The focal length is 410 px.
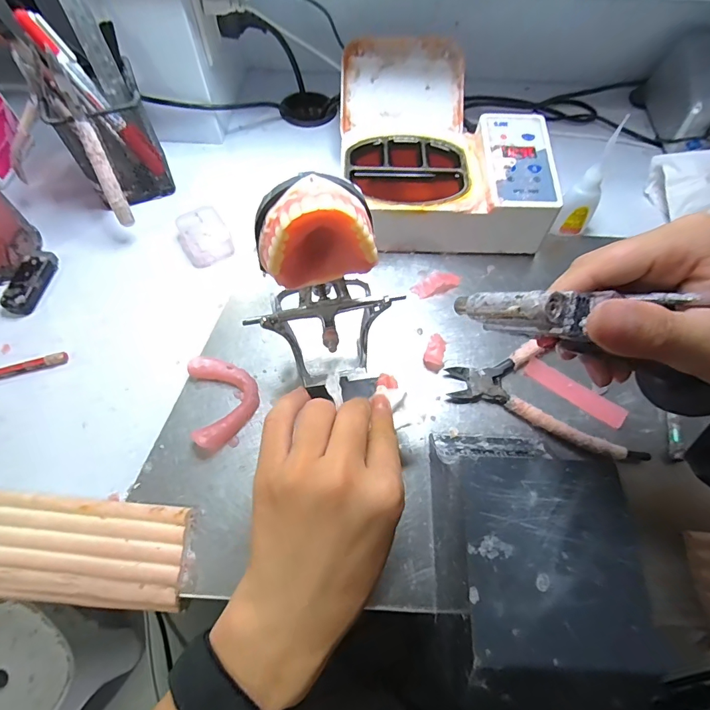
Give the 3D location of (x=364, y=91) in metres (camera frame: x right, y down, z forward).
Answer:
(0.010, -0.276, 0.432)

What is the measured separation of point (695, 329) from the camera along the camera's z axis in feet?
0.52

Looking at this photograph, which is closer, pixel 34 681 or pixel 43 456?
pixel 43 456

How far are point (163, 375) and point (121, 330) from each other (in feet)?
0.21

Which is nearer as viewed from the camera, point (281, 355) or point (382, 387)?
point (382, 387)

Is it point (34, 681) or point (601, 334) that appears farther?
point (34, 681)

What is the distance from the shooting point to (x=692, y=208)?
39.8cm

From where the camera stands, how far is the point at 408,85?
438mm

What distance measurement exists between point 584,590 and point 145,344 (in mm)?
343

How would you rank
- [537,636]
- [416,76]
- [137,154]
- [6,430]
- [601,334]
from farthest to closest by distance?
1. [416,76]
2. [137,154]
3. [6,430]
4. [537,636]
5. [601,334]

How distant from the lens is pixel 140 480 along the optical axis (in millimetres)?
292

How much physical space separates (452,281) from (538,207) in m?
0.09

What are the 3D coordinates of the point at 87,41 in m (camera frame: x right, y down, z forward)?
(-0.228, -0.267, 0.353)

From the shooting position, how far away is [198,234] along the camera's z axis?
38.7cm

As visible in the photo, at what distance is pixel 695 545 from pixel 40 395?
483mm

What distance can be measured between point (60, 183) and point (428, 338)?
42.1 cm

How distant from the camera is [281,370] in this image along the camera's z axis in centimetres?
33.2

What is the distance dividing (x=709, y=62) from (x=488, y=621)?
1.983 ft

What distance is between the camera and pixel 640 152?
1.601ft

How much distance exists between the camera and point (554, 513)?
205 millimetres

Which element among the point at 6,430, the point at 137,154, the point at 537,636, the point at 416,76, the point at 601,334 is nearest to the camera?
the point at 601,334

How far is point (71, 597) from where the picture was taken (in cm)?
26.0

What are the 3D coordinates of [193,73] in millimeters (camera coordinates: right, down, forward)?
(-159, -277, 407)
